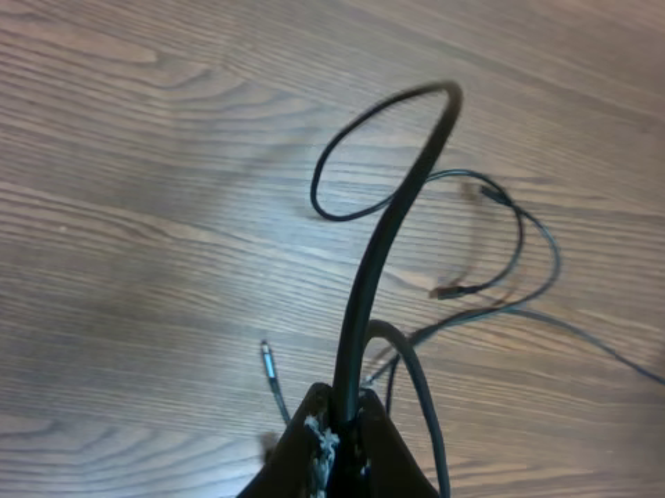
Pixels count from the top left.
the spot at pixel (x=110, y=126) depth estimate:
34.0 centimetres.
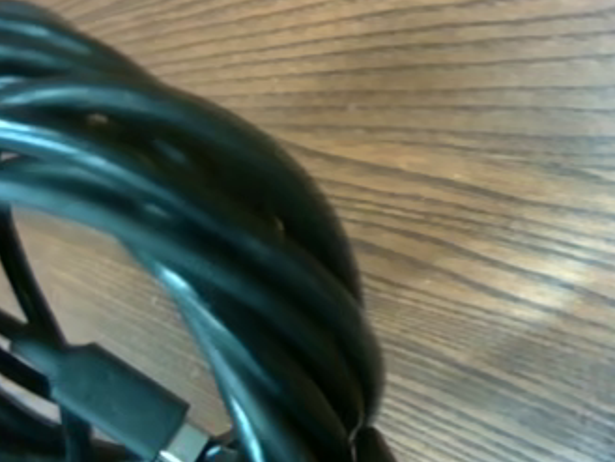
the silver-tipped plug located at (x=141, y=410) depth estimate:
10.2 centimetres.
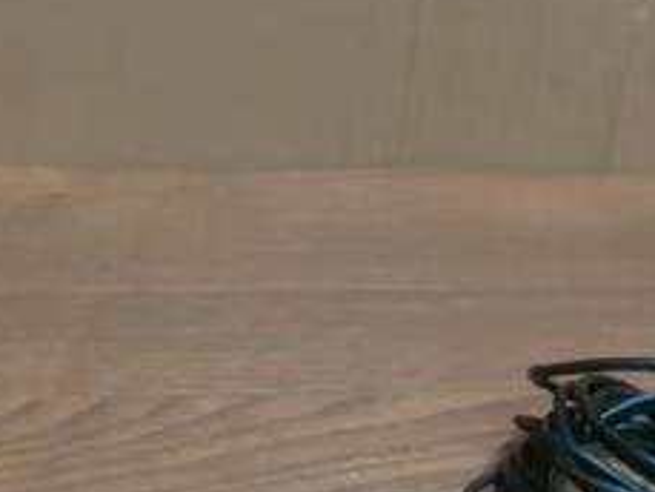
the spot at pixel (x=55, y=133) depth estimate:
60.1 centimetres.
